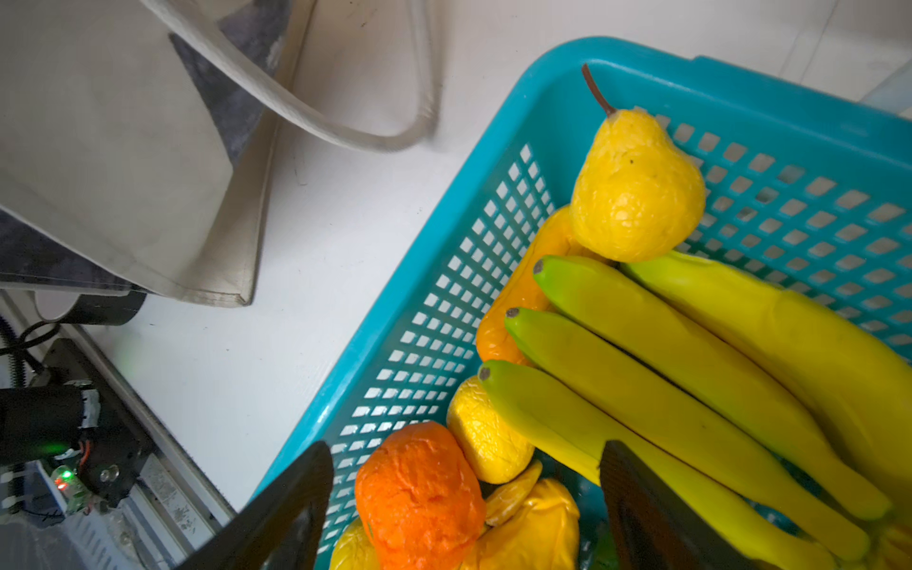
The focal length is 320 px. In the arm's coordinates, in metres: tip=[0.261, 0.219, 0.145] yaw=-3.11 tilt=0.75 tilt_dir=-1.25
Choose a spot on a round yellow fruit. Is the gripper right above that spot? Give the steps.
Round yellow fruit: at (498, 450)
Going straight down, the gripper lands at: (497, 422)
Gap right in the picture ≈ -0.004 m
Gap up in the picture ≈ -0.017 m
Picture right, in the arm's axes = (cos(yaw), sin(yaw)) = (cos(-3.11), sin(-3.11)) = (-1.000, -0.032)
Picture up, in the arm's axes = (-sin(yaw), cos(yaw)) = (0.032, -1.000)
Move = gap right · picture right + gap up · picture up = -0.004 · (-1.000, -0.032) + (-0.017) · (0.032, -1.000) = (0.003, 0.017) m
Goal = tip + move = (0.261, 0.219) + (0.003, 0.017) = (0.264, 0.236) m
Distance to move = √(0.003² + 0.017²) = 0.017 m
Lined up (within 0.02 m)? 0.017 < 0.02, so yes
